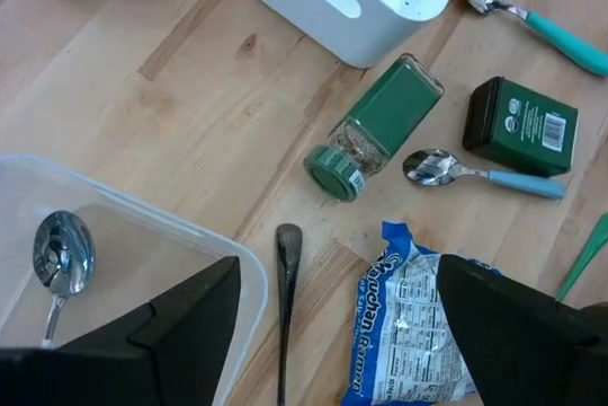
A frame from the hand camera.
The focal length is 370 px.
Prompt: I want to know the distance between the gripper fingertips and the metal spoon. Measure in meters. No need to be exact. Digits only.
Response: 0.17

